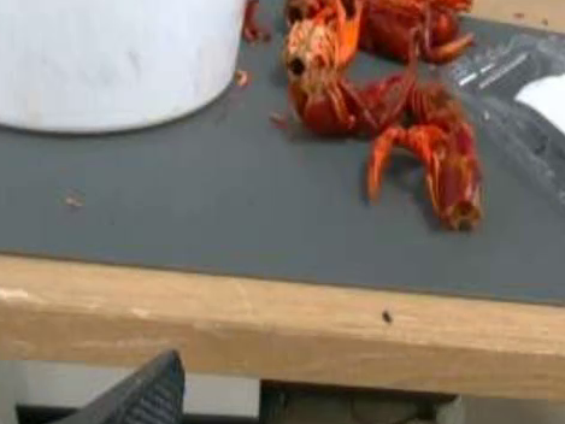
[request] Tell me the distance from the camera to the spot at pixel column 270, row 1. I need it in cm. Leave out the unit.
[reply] 55.3
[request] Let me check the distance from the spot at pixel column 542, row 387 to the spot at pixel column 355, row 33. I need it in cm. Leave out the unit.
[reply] 28.0
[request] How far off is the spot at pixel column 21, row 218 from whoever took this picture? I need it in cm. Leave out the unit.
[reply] 27.7
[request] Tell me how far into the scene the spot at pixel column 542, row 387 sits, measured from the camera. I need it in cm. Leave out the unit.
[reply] 24.1
